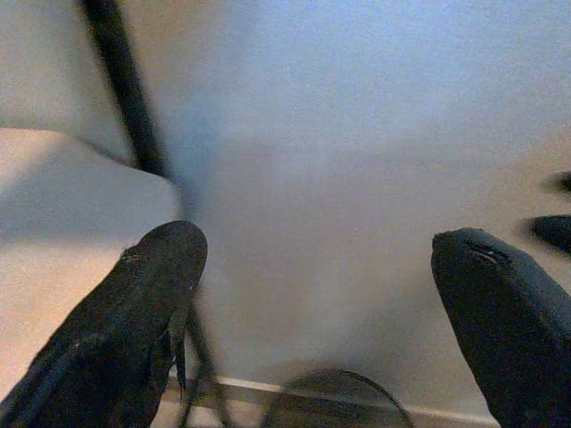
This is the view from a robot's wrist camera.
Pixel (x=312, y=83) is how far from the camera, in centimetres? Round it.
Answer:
Roughly 31cm from the viewpoint.
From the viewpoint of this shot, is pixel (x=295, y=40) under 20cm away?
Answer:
No.
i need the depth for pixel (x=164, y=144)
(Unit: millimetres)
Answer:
The depth is 380mm.
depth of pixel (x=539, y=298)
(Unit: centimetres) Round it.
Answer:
6cm from the camera.
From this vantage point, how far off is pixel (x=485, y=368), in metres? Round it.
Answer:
That's 0.08m.
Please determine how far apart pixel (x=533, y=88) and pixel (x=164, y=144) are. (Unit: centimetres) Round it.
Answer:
Somewhere around 34cm.
